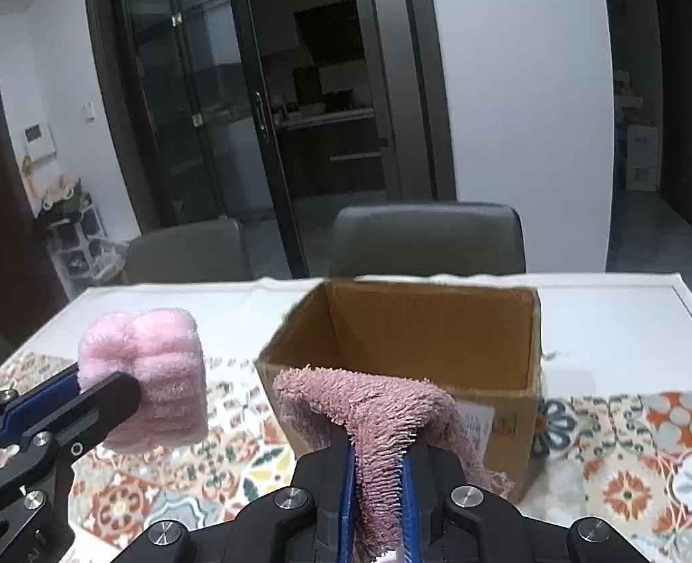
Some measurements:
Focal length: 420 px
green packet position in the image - not in the image
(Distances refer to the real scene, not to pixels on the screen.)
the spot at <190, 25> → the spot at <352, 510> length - 6.4 feet
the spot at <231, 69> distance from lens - 5.1 feet
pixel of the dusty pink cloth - <370, 403>
